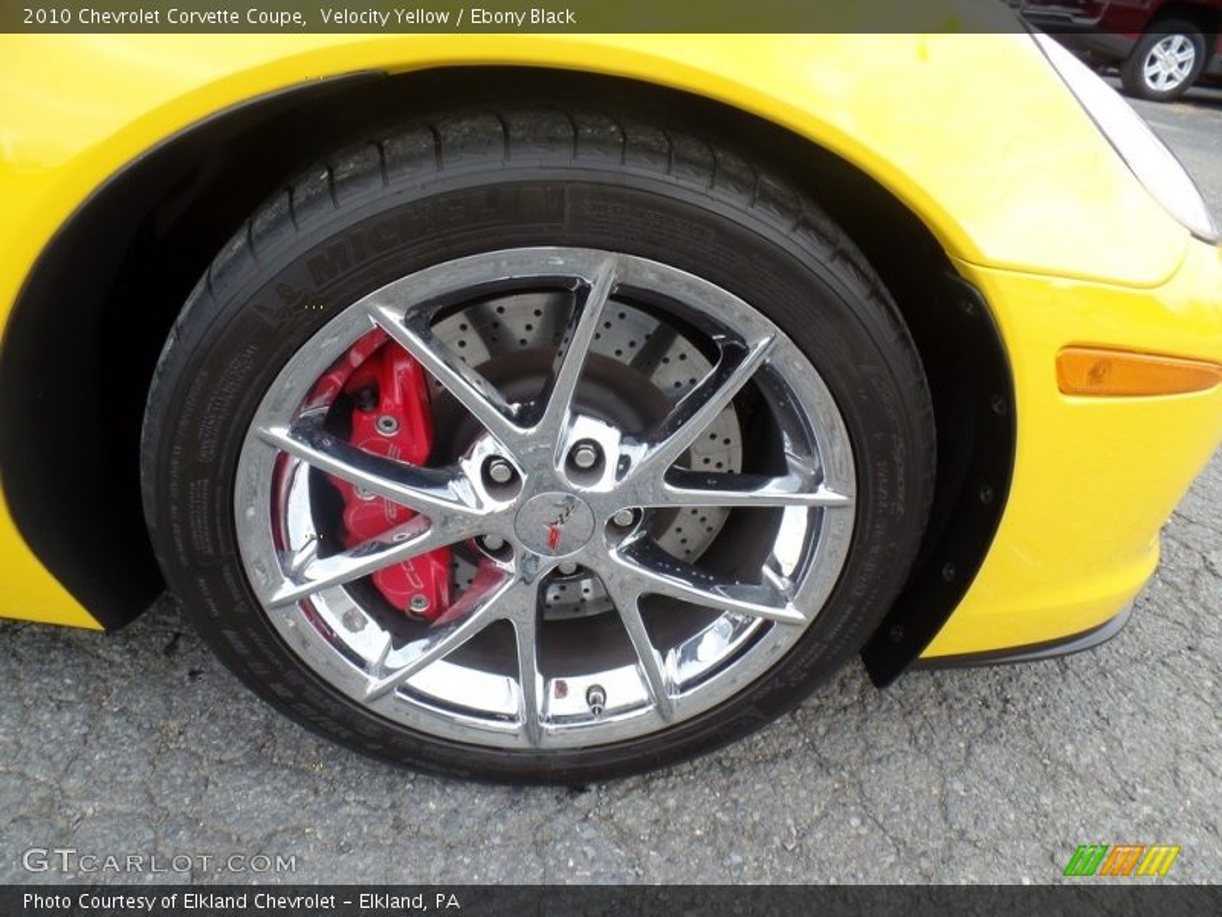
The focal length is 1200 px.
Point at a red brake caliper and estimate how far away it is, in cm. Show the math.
Location: (397, 440)
Opposite edges: (370, 333), (416, 615)
Span in pixels = √((416 - 370)² + (615 - 333)²) = 286 px
Actual span ≈ 24.4 cm
Distance = focal length × actual span / span in pixels = 1200 × 24.4 / 286 = 102.4 cm
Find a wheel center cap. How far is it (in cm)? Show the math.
Location: (555, 523)
Opposite edges: (514, 526), (593, 521)
Span in pixels = √((593 - 514)² + (526 - 521)²) = 79 px
Actual span ≈ 6.5 cm
Distance = focal length × actual span / span in pixels = 1200 × 6.5 / 79 = 98.7 cm
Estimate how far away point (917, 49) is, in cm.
88.6
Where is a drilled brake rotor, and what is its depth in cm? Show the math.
Location: (622, 393)
Opposite edges: (524, 295), (698, 555)
Span in pixels = √((698 - 524)² + (555 - 295)²) = 313 px
Actual span ≈ 27.0 cm
Distance = focal length × actual span / span in pixels = 1200 × 27.0 / 313 = 103.5 cm
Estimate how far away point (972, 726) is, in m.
1.212
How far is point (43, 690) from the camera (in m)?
1.171
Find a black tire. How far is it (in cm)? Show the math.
Location: (527, 210)
Opposite edges: (148, 399), (912, 344)
Span in pixels = √((912 - 148)² + (399 - 344)²) = 766 px
Actual span ≈ 57.6 cm
Distance = focal length × actual span / span in pixels = 1200 × 57.6 / 766 = 90.2 cm
